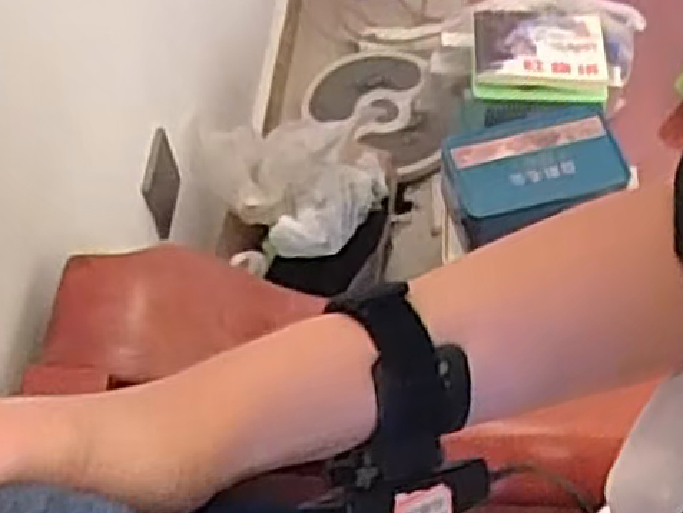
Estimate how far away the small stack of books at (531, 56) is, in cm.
96.8
